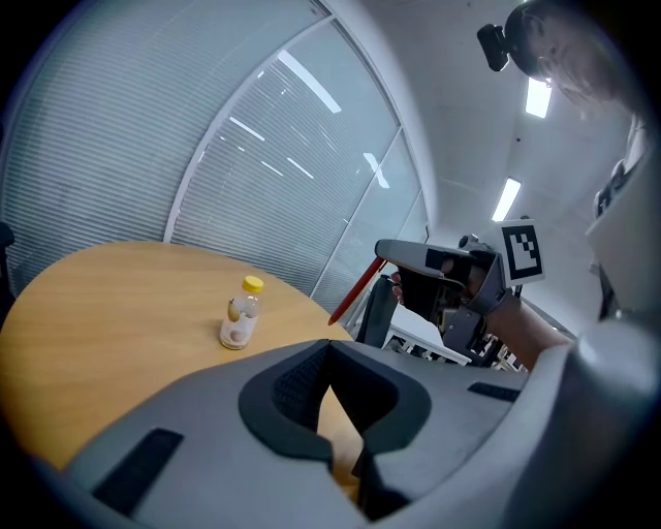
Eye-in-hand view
- please estimate depth for point (337, 282)
A rough figure will do. Don't use digits.
- one hundred sixty centimetres
- Let me check the distance from point (446, 167) to point (297, 303). A rough figure will do. Don't use digits.
- three hundred fifty-three centimetres
- What distance separates point (297, 303) from the camera? A rough figure will do. Don't use digits.
- sixty-nine centimetres
- Is point (446, 167) more remote from the camera than point (342, 148)? Answer yes or no.
- yes
- how far away is point (337, 282) from point (342, 148)
A rough figure will do. Don't use digits.
- one hundred nineteen centimetres
- Which lies at the greater depth: point (341, 181) or point (218, 194)?
- point (341, 181)
- Give me the depth of point (364, 147). A rough figure will do. Don't use digits.
- one hundred one centimetres
